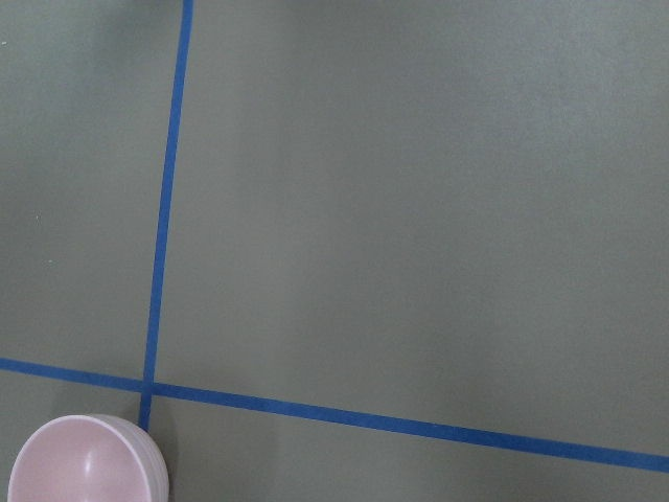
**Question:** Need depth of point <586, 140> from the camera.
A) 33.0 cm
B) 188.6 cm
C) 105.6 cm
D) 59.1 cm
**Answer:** A

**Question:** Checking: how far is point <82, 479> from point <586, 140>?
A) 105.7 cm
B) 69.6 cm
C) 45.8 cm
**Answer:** C

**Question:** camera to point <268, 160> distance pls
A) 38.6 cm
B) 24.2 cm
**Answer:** A

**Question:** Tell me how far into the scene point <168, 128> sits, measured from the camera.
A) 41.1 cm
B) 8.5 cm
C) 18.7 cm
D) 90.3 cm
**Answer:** A

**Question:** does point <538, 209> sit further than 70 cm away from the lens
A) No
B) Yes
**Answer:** A

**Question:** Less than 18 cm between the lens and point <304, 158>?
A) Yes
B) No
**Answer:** B

